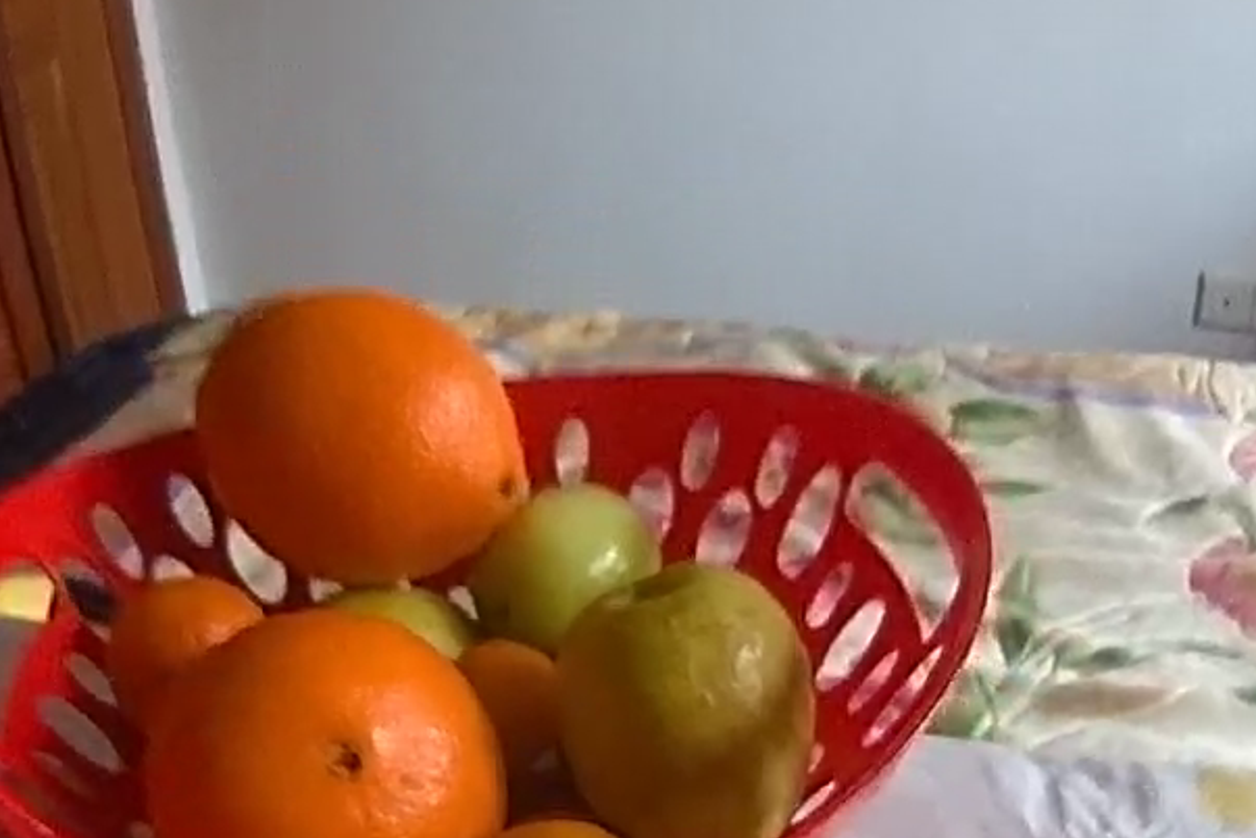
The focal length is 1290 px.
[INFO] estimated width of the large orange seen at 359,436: 82 mm
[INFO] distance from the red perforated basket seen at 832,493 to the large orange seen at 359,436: 129 mm
